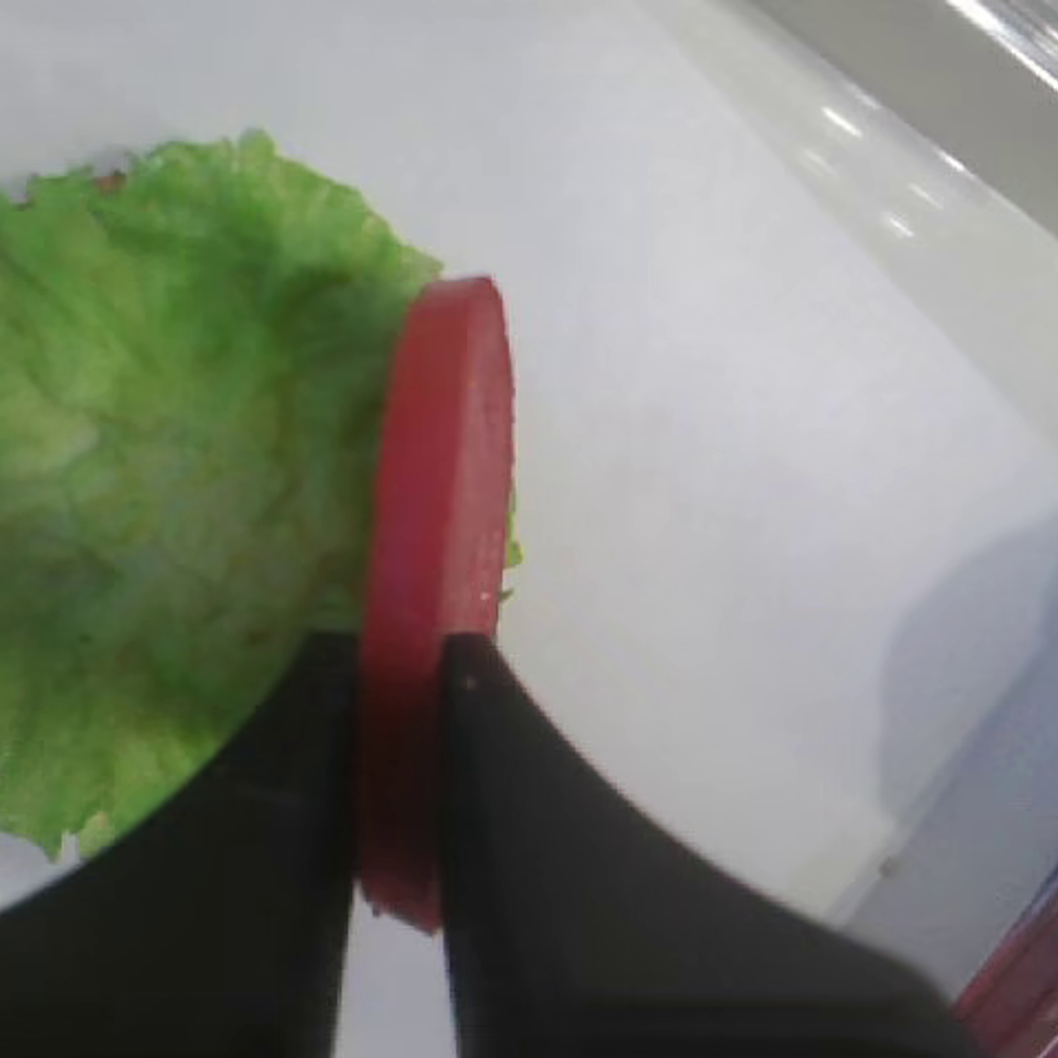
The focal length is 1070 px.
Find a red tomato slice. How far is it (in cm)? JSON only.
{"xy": [437, 530], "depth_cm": 10.6}
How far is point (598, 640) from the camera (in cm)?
20.5
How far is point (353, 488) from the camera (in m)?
0.177
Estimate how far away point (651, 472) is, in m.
0.200
